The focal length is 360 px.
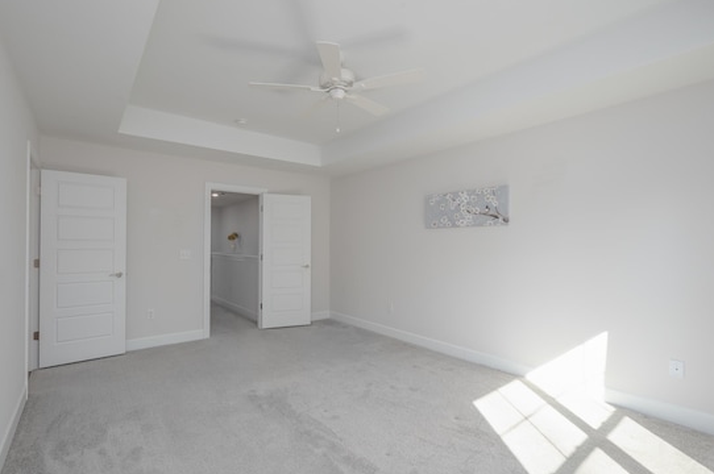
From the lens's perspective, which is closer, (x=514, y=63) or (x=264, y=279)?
(x=514, y=63)

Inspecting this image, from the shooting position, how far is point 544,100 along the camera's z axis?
2.94m

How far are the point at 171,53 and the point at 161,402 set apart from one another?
8.84ft

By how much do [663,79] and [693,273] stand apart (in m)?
1.35

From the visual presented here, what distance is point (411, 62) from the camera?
2.90m

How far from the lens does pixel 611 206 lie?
121 inches

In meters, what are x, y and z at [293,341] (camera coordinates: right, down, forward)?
(-0.83, 1.34, 4.61)

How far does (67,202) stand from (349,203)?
11.8 feet

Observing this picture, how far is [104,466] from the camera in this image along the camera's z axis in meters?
1.94

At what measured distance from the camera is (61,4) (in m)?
1.73

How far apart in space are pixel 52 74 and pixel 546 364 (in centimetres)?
459

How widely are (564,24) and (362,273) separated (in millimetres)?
3781

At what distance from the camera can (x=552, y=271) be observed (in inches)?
135

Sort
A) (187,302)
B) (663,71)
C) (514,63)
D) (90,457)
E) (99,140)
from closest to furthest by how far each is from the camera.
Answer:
(90,457), (663,71), (514,63), (99,140), (187,302)

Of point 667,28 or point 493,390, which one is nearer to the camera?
point 667,28

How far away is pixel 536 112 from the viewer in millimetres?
3191

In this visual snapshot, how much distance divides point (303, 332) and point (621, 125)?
4.14 m

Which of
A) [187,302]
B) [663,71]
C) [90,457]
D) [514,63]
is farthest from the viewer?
[187,302]

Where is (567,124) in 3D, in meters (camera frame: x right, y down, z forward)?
(1.82, -0.98, 3.34)

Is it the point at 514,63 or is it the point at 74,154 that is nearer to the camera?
the point at 514,63

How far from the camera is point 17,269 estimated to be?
7.81 feet

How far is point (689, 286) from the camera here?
2730 millimetres

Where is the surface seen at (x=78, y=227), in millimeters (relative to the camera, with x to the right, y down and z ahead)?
(-2989, -106, 3696)
